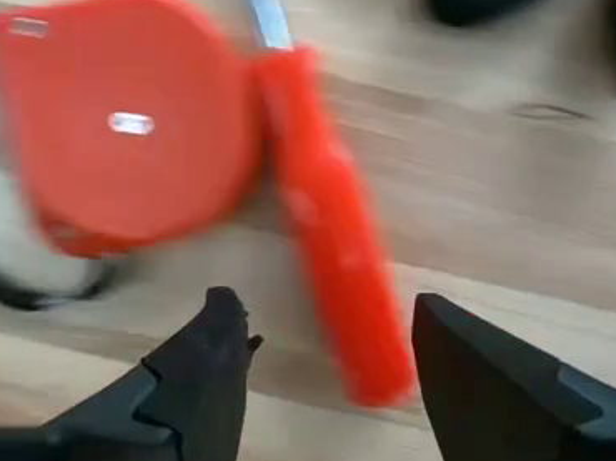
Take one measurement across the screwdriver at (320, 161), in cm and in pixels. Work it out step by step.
Physical size ≈ 1.7 cm
Edge pixels: (277, 176), (347, 153)
Apparent size = √((347 − 277)² + (176 − 153)²) = 74 px
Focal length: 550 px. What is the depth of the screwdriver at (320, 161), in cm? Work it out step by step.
Depth = focal length × physical size ÷ apparent size = 550 × 1.7 ÷ 74 = 12.6 cm
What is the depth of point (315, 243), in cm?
12.9
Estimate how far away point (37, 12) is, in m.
0.123
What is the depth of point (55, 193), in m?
0.126
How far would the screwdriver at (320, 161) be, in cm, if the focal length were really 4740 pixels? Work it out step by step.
Depth = focal length × physical size ÷ apparent size = 4740 × 1.7 ÷ 74 = 108.9 cm
